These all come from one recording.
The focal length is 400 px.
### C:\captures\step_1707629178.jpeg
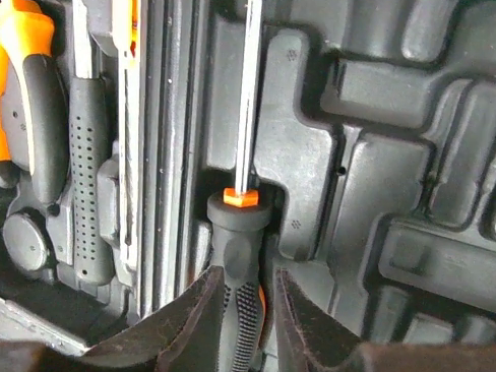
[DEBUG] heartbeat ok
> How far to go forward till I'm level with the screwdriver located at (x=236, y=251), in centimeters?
0.9cm
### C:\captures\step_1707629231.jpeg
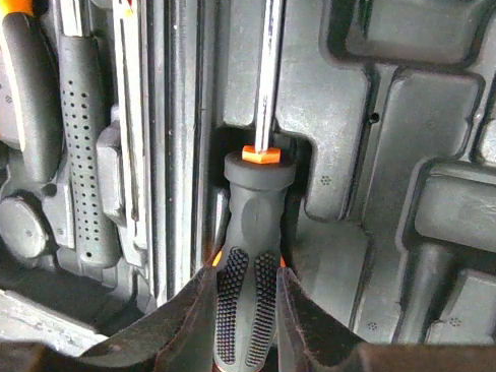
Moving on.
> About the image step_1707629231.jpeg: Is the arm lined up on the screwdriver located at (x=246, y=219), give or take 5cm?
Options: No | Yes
Yes
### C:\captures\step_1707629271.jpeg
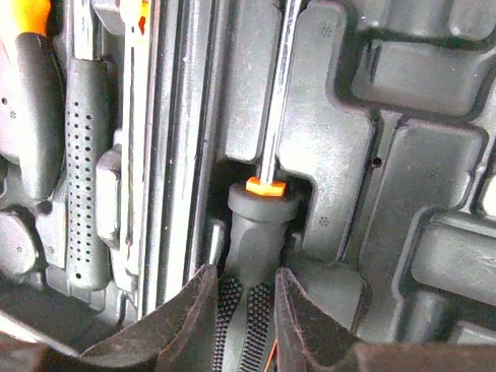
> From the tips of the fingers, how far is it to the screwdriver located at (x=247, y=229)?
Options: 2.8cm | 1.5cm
2.8cm
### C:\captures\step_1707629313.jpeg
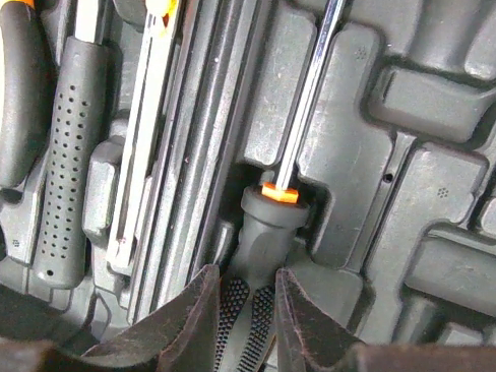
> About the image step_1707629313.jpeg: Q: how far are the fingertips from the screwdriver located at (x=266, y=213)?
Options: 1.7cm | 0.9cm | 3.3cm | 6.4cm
3.3cm
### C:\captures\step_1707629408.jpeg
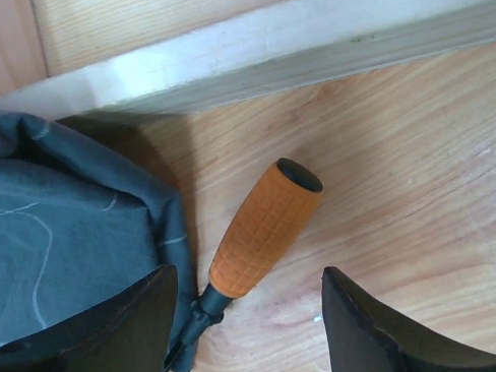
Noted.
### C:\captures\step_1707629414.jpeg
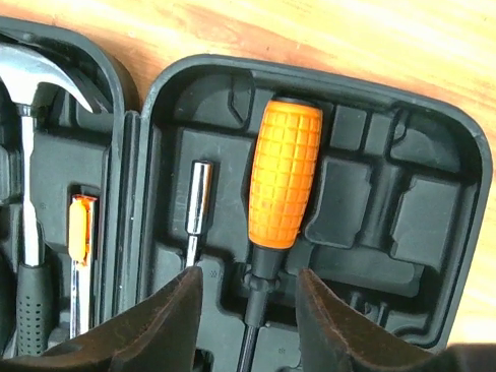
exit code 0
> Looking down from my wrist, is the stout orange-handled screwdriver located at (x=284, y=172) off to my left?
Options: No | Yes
No
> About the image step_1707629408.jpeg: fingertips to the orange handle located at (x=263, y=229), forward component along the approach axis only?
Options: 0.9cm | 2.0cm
2.0cm
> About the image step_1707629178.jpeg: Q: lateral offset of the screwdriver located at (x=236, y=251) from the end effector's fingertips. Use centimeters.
Left 0.5cm
